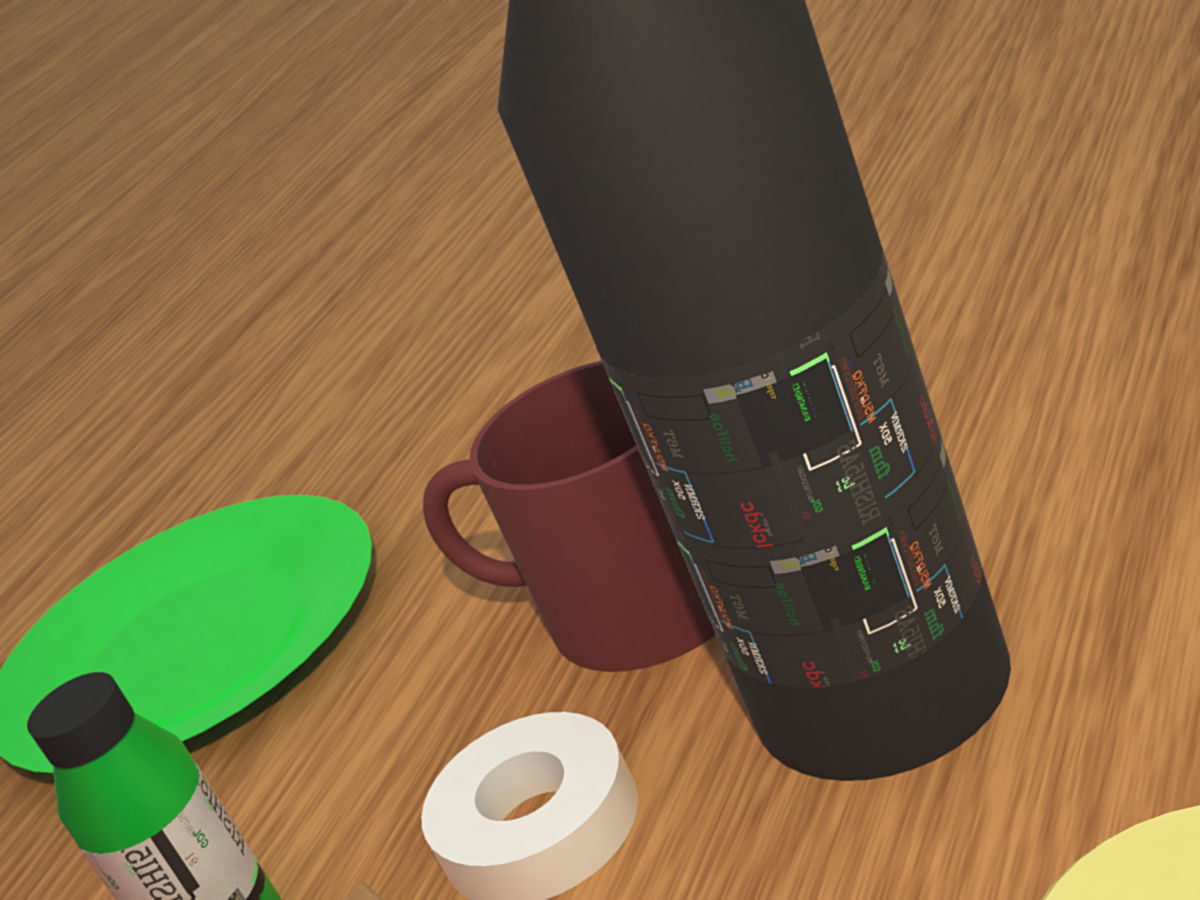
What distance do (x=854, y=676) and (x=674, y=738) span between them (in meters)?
0.094

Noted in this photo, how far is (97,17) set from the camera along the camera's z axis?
6.908 ft

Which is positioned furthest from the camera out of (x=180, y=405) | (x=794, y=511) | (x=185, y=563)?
(x=180, y=405)

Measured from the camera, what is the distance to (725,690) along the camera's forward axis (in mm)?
612

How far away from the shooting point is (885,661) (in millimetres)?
525

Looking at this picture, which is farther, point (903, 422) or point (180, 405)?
point (180, 405)

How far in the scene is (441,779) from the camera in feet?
1.954

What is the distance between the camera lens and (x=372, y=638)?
0.722 meters

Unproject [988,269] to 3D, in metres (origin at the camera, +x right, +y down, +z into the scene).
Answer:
(0.177, -0.082, 0.796)

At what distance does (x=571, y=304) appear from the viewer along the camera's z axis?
927 millimetres

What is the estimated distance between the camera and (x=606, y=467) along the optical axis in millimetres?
597

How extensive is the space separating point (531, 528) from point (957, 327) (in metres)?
0.247

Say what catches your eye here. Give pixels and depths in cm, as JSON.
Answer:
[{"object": "plate", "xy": [195, 617], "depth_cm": 78.2}, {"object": "bottle", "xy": [140, 800], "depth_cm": 54.5}]

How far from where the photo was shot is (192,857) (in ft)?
1.836

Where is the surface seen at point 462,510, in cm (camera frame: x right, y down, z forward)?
(-6.2, 2.7, 78.5)

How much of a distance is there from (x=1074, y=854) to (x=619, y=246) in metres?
0.215

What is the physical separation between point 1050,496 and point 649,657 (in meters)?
0.158

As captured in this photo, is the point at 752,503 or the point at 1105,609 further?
the point at 1105,609
